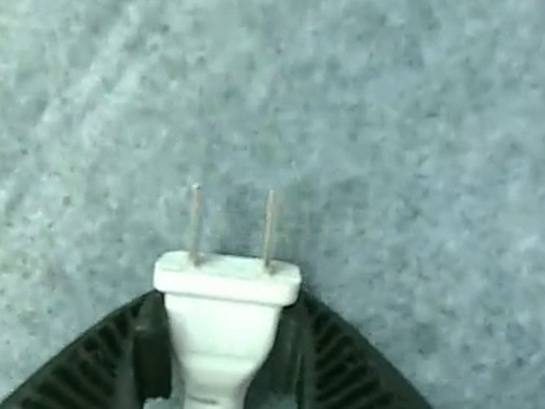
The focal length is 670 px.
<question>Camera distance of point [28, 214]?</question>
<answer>12.8 cm or so.</answer>
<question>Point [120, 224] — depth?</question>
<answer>Around 12.9 cm.</answer>
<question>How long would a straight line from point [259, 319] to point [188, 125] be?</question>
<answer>Around 4.0 cm.</answer>
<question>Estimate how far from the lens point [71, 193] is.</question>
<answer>It's roughly 12.8 cm from the lens.</answer>
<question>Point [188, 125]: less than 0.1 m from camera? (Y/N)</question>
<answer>N</answer>
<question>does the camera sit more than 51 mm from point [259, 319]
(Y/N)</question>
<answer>Y</answer>
